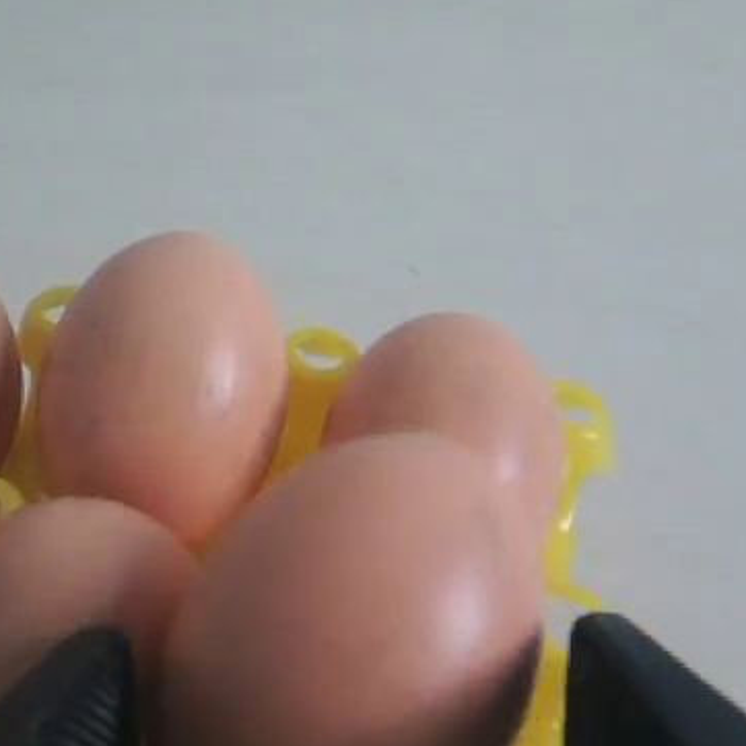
The Euclidean distance from the gripper fingertips to the brown egg at (353, 643) is 2.1 cm.
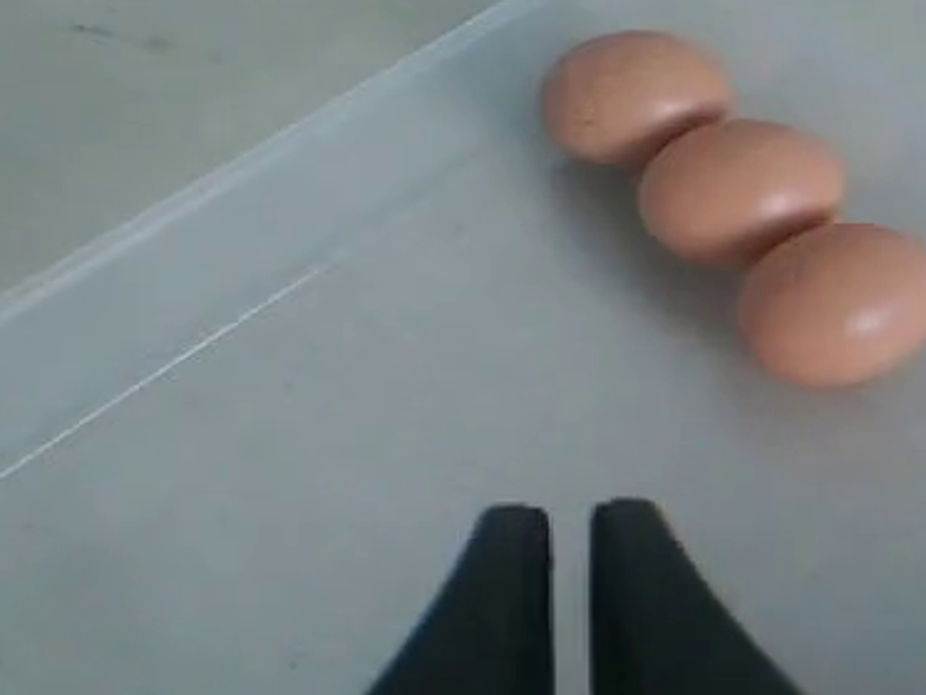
The Euclidean distance from the gripper fingertips to the brown egg at (840, 304) is 21.0 cm.
